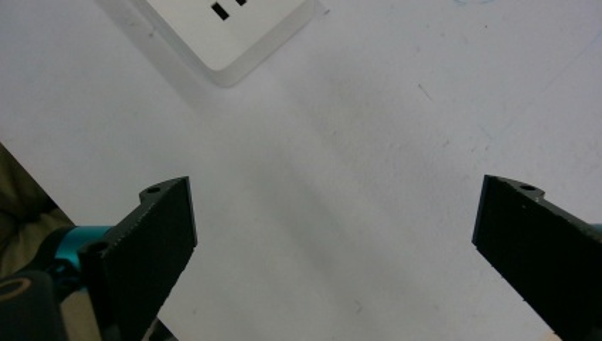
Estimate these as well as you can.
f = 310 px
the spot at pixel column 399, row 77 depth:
0.218 m
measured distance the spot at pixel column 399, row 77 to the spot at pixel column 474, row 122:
0.062 m
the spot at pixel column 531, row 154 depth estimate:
0.216 m
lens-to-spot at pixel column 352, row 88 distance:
0.216 m
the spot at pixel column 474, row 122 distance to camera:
0.217 m
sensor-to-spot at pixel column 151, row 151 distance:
0.206 m
